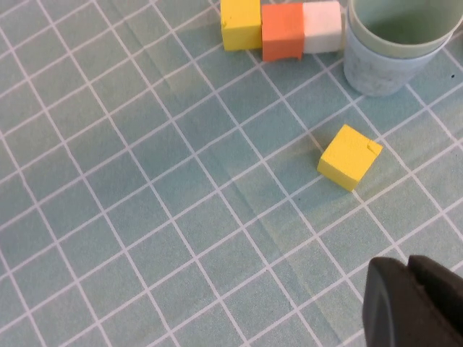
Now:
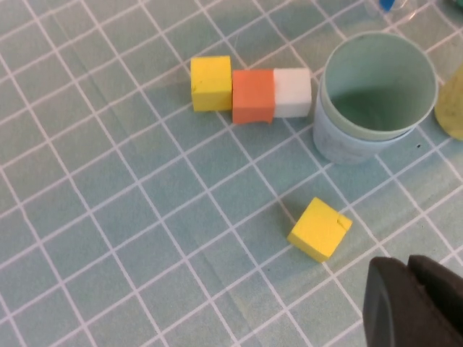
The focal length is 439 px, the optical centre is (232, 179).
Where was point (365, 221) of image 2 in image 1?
[397, 151]
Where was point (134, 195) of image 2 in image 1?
[168, 132]
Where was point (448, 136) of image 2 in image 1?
out of view
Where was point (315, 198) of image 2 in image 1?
[344, 125]
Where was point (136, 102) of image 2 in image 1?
[169, 44]
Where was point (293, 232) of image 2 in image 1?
[322, 158]
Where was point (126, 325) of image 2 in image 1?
[164, 250]
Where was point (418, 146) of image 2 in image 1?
[452, 76]
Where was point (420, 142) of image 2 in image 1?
[454, 72]
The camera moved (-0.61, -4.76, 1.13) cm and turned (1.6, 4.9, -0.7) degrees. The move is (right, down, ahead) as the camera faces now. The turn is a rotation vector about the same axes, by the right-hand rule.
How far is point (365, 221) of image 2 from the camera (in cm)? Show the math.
Same point in image 1: (397, 151)
Lens distortion: small
Without the rotation = (397, 151) rotated by (-1.6, -4.9, 0.7) degrees = (355, 166)
Shift in y = 166 - 221 = -55 px
Pixels from centre = 166 - 179 = -13 px
Depth = (focal length * move down - pixels from centre * move ahead) / shift = (439 * (-4.76) - (-13) * 1.13) / (-55) = (-2089.64 - (-14.69)) / (-55) = -2074.95 / (-55) = 37.7 cm
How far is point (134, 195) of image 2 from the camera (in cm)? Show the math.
Same point in image 1: (168, 132)
Lens distortion: small
Without the rotation = (168, 132) rotated by (-1.6, -4.9, 0.7) degrees = (130, 143)
Shift in y = 143 - 195 = -52 px
Pixels from centre = 143 - 179 = -36 px
Depth = (focal length * move down - pixels from centre * move ahead) / shift = (439 * (-4.76) - (-36) * 1.13) / (-52) = (-2089.64 - (-40.68)) / (-52) = -2048.96 / (-52) = 39.4 cm
